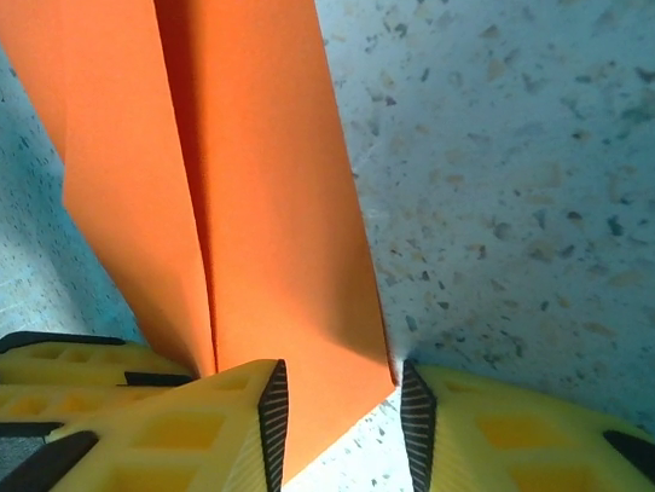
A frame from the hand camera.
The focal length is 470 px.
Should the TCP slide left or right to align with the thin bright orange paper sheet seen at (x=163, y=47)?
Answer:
left
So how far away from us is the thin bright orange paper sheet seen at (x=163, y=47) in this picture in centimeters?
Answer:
9.7 centimeters
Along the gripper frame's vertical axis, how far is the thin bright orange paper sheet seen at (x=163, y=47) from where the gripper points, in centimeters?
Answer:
up: 5.9 centimeters
